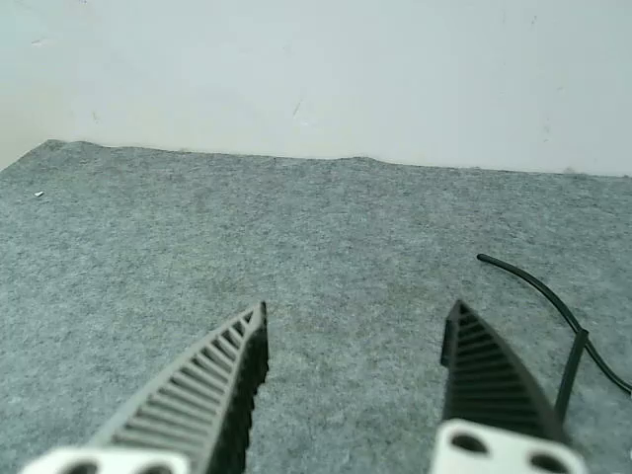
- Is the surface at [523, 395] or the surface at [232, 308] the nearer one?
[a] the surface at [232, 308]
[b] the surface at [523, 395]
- [b]
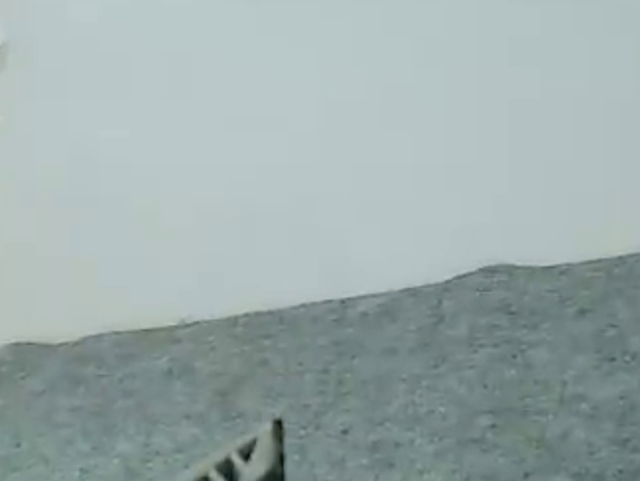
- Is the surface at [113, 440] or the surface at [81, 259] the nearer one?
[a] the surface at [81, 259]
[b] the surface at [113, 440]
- [b]
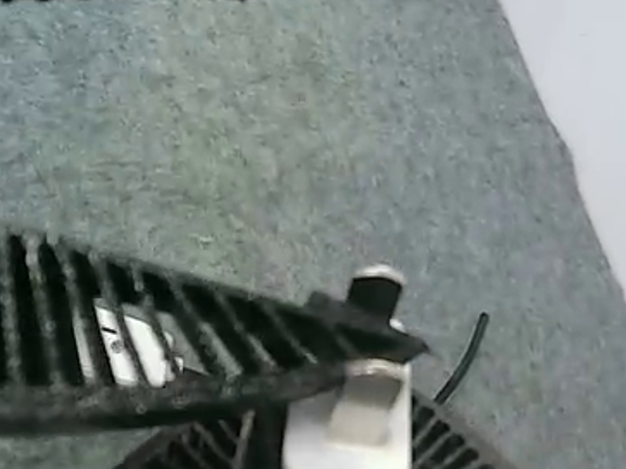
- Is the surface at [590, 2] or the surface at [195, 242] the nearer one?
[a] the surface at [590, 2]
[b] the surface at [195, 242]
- [b]
